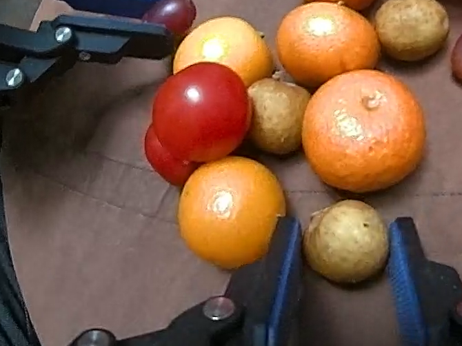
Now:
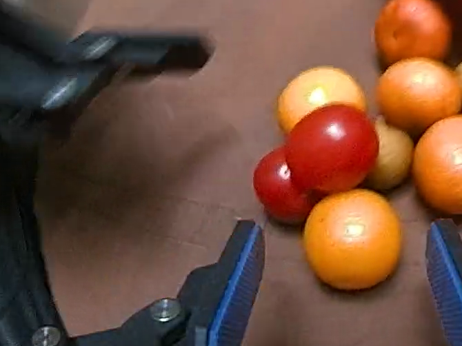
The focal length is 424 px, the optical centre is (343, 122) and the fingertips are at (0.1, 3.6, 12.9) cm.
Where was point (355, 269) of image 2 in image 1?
[220, 246]
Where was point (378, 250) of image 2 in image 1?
[244, 227]
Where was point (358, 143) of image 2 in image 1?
[219, 108]
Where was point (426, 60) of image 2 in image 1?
[330, 4]
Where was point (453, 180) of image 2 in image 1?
[333, 153]
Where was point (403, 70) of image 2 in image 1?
[298, 17]
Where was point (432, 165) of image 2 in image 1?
[312, 133]
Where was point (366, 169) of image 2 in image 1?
[238, 136]
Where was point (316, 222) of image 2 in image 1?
[185, 195]
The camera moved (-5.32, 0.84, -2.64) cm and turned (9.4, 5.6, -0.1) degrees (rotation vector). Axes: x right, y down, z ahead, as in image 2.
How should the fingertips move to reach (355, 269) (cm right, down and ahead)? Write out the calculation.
Match in image 1: (220, 246)
Lens distortion: significant, but it mostly cancels in the depth
Without the rotation = (220, 246) rotated by (-9.4, -5.6, 0.1) degrees = (163, 332)
Shift in x = 163 - 355 = -192 px
Pixels from centre = 163 - 343 = -180 px
Depth = (focal length * move right - pixels from centre * move ahead) / shift = (424 * (-5.32) - (-180) * (-2.64)) / (-192) = (-2255.68 - 475.2) / (-192) = -2730.88 / (-192) = 14.2 cm
Right of the camera ~ 0.4 cm
Down from the camera ~ 5.2 cm
Offset = (right, down, depth) - fingertips = (0.4, 5.2, 14.2) - (0.1, 3.6, 12.9) = (0.3, 1.6, 1.3) cm
Between the fingers? no
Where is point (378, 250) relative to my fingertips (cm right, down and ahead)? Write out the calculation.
Match in image 1: (244, 227)
Lens distortion: small
Without the rotation = (244, 227) rotated by (-9.4, -5.6, 0.1) degrees = (192, 309)
Shift in x = 192 - 378 = -186 px
Pixels from centre = 192 - 343 = -151 px
Depth = (focal length * move right - pixels from centre * move ahead) / shift = (424 * (-5.32) - (-151) * (-2.64)) / (-186) = (-2255.68 - 398.64) / (-186) = -2654.32 / (-186) = 14.3 cm
Right of the camera ~ 1.2 cm
Down from the camera ~ 4.5 cm
Offset = (right, down, depth) - fingertips = (1.2, 4.5, 14.3) - (0.1, 3.6, 12.9) = (1.1, 0.9, 1.4) cm
Between the fingers? maybe
